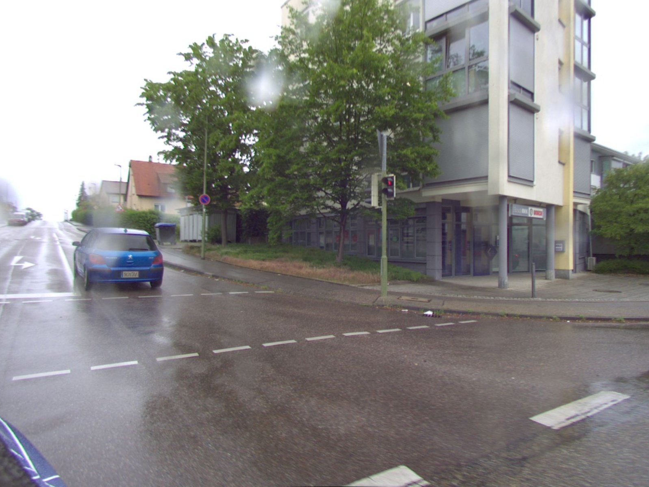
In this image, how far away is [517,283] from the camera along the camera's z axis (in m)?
14.3

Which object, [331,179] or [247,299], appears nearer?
[247,299]

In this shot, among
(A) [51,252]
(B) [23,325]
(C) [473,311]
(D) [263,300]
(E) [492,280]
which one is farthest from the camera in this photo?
(A) [51,252]

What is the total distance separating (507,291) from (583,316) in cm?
365

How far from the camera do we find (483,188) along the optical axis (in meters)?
13.0

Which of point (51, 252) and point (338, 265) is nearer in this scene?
point (338, 265)

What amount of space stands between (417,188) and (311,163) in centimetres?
495

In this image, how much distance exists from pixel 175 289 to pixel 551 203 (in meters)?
13.9

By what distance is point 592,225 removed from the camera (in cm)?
2201

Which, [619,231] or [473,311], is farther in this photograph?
[619,231]

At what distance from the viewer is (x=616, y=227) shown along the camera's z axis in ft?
59.0

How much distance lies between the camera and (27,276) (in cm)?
1187

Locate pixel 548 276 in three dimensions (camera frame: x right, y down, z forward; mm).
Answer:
(8808, 1276, 15598)

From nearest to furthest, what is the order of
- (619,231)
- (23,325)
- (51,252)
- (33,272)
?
(23,325), (33,272), (619,231), (51,252)

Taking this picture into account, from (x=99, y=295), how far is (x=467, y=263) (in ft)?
44.1

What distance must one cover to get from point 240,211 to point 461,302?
60.5 feet

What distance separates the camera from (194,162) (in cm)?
1925

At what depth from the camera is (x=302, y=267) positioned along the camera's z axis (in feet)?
45.7

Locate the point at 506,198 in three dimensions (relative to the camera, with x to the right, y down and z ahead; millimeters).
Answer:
(5840, -1400, 12775)

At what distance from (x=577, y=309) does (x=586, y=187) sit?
1073 centimetres

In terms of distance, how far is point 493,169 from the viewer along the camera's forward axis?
12.5 metres

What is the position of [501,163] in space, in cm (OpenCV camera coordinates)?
(548, -241, 1232)

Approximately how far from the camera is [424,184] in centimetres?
1533
